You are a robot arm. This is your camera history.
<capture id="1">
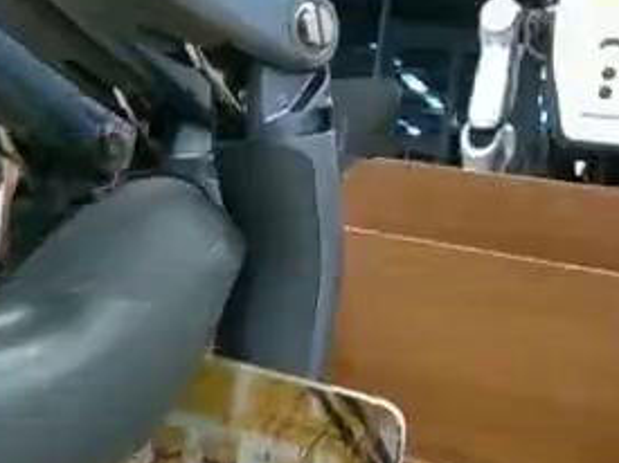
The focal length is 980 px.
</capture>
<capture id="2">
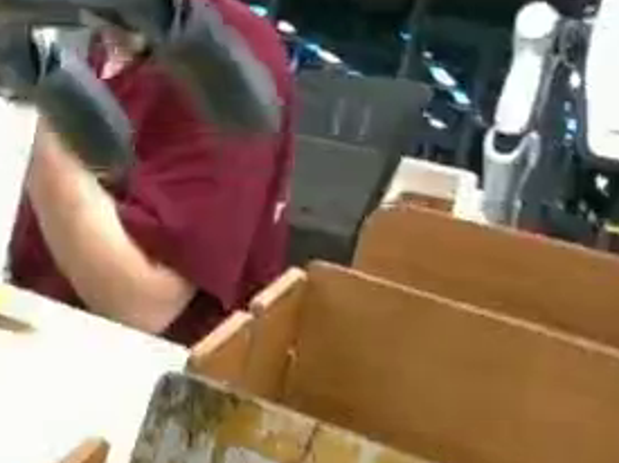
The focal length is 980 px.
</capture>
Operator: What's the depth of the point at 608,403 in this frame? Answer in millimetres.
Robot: Looks like 202 mm.
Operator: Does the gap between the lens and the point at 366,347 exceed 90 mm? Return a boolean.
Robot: true
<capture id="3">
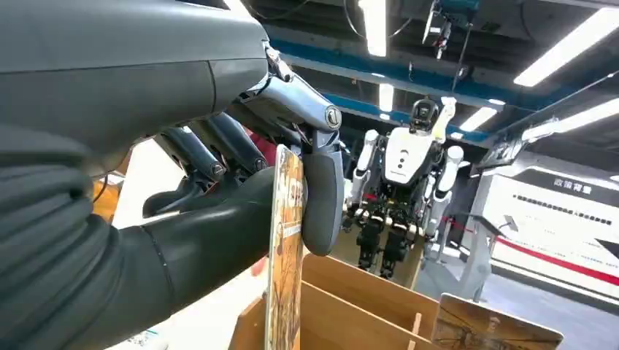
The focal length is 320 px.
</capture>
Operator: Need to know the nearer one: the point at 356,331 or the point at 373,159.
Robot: The point at 356,331, I think.
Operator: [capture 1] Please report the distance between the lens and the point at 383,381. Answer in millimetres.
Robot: 223 mm.
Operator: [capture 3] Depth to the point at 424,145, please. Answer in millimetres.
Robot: It's roughly 2022 mm from the lens.
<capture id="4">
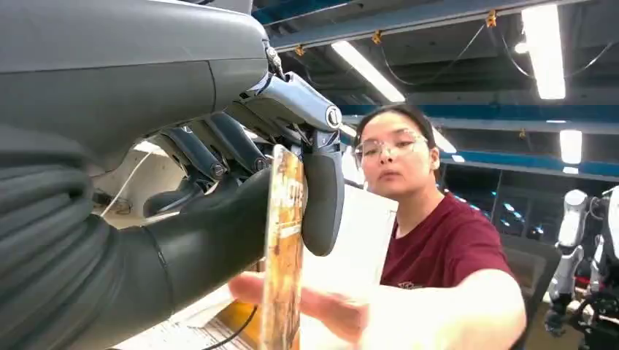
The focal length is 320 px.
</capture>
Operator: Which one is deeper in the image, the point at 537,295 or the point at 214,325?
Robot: The point at 537,295 is the more distant one.
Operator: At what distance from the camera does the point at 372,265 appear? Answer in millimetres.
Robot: Approximately 505 mm.
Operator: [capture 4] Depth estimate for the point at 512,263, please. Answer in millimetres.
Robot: Estimated at 811 mm.
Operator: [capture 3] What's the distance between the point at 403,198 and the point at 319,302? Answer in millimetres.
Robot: 2061 mm
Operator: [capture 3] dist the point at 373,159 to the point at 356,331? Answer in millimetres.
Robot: Estimated: 2099 mm.
